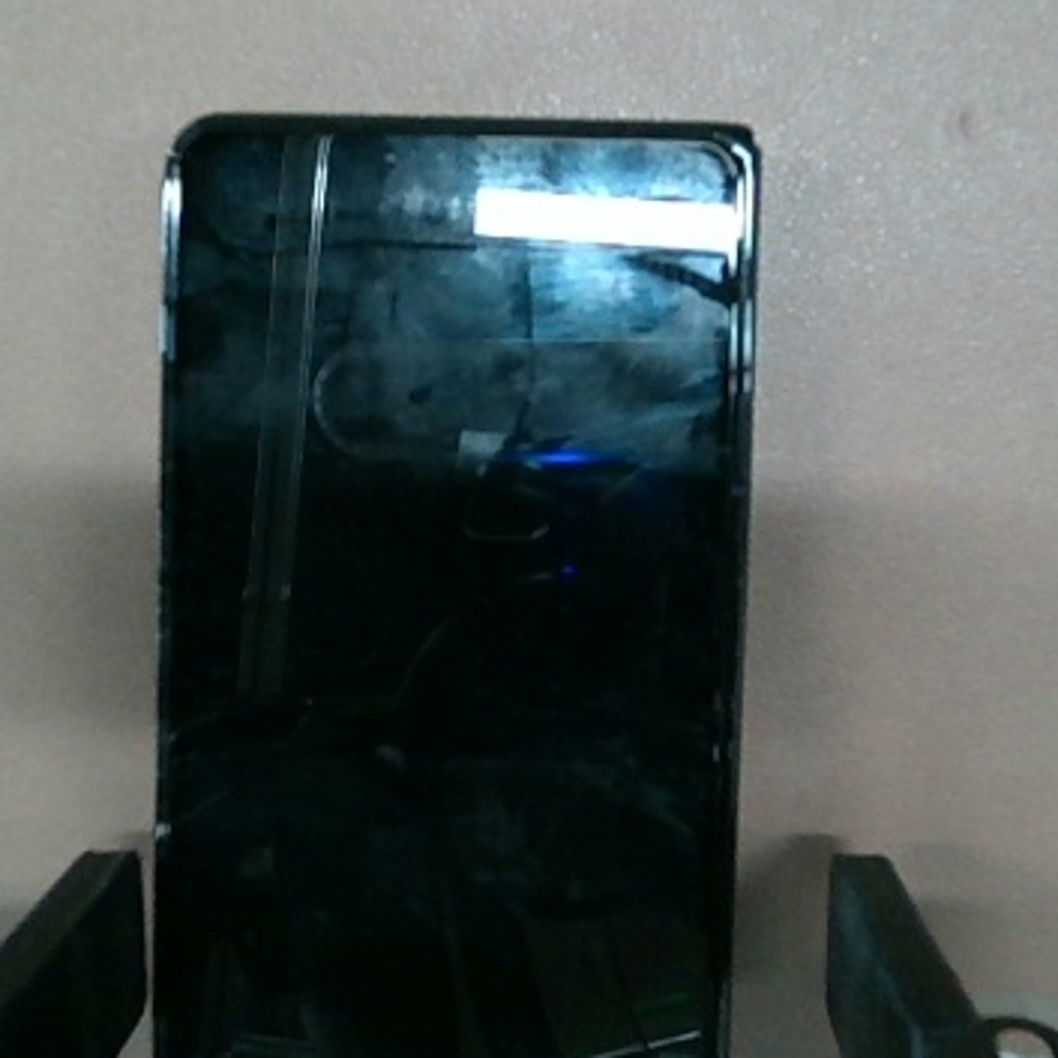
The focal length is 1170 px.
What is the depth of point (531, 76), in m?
0.146
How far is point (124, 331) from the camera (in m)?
0.149
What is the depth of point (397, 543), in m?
0.136
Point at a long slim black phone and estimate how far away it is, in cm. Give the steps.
Location: (460, 639)
Opposite edges: (161, 630), (743, 640)
Size in pixels = sqrt((743 - 161)^2 + (640 - 630)^2) = 582 px
Actual size ≈ 6.9 cm
Distance from the camera = focal length * actual size / size in pixels = 1170 * 6.9 / 582 = 13.9 cm
